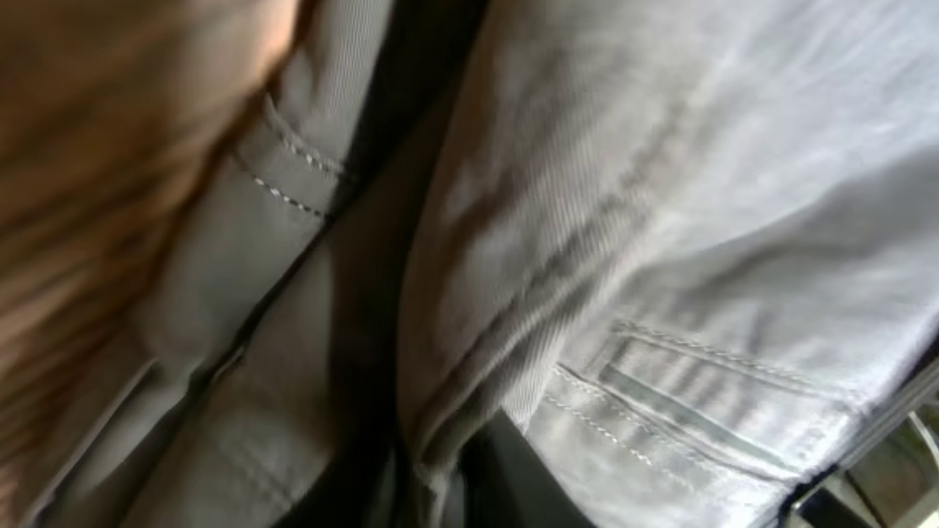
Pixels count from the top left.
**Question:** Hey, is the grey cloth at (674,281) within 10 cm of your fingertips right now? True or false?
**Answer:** true

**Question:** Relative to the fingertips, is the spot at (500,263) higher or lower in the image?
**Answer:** higher

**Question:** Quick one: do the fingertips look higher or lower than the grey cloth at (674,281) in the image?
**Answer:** lower

